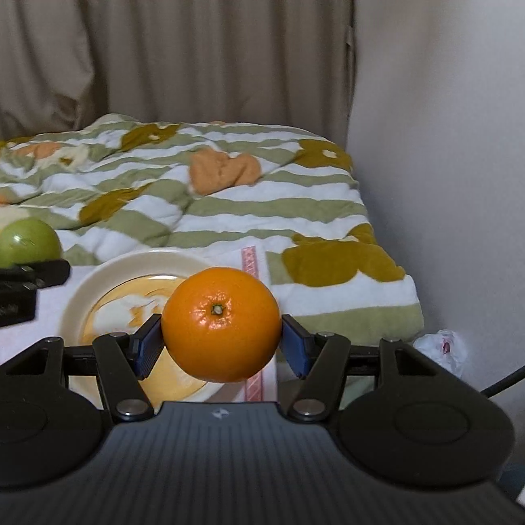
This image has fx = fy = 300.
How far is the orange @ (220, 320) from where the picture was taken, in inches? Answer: about 4.5 in
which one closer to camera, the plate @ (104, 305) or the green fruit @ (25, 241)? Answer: the green fruit
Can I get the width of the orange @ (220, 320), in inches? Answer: about 2.0 in
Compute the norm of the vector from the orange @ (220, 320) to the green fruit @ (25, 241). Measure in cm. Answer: about 14.7 cm
